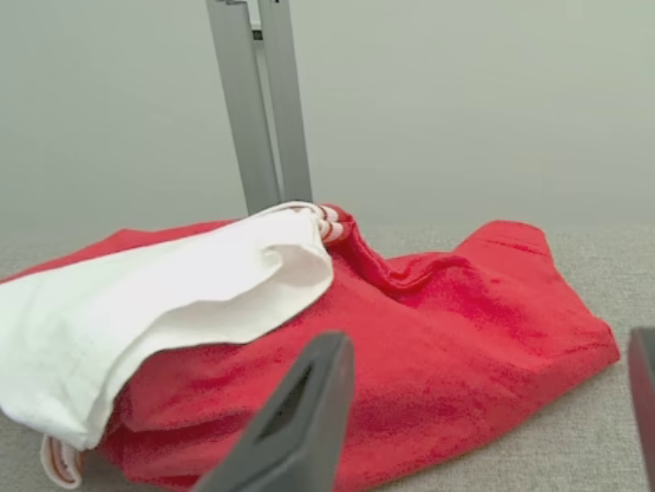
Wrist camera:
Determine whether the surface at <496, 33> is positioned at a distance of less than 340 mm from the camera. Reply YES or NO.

NO

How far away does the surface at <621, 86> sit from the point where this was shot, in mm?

683

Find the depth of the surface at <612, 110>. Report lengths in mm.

695

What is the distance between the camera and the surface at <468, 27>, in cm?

68.9

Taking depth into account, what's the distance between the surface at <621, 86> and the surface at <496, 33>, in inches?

5.6

